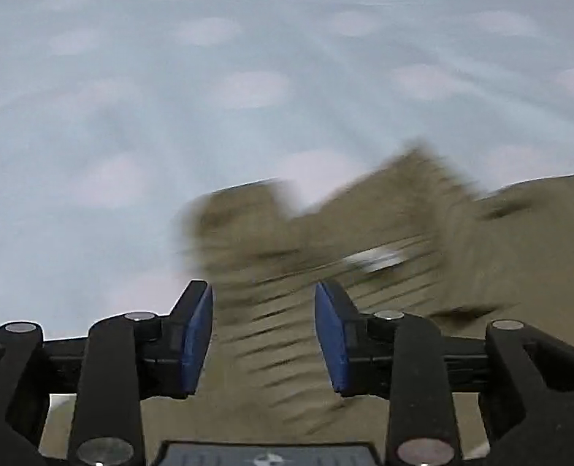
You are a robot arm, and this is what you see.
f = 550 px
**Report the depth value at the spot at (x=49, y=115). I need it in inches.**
approximately 21.4 inches

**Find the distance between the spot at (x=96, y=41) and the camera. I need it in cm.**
approximately 63.9 centimetres

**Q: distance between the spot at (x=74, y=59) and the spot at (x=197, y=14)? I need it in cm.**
approximately 17.3 centimetres

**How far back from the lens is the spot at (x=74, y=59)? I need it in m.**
approximately 0.614 metres

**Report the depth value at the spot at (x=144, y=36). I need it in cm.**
approximately 63.8 centimetres

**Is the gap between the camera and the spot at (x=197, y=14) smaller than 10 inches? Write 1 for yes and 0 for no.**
0

